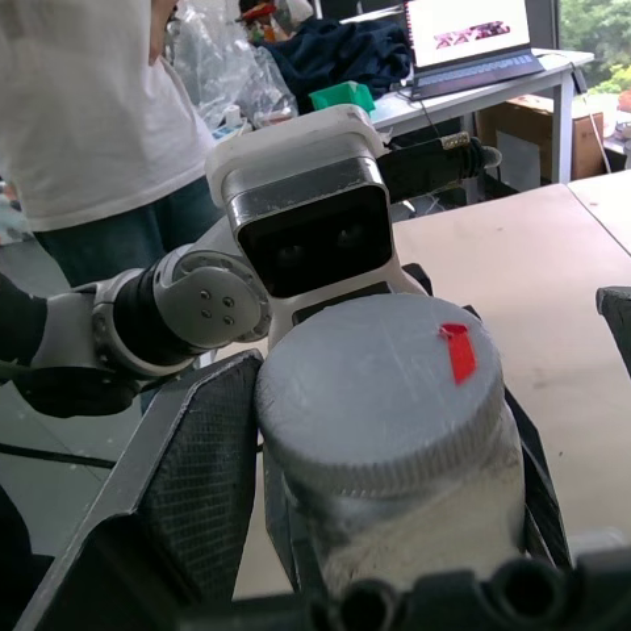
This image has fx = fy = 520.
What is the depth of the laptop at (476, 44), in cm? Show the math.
True size ≈ 29.7 cm
Endpoints: (415, 49), (529, 41)
Size in pixels = √((529 − 415)² + (49 − 41)²) = 114 px
Distance from the camera = focal length × true size ÷ size in pixels = 520 × 29.7 ÷ 114 = 135.5 cm
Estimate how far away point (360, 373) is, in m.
0.091
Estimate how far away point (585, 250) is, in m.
0.492
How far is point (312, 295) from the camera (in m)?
0.146
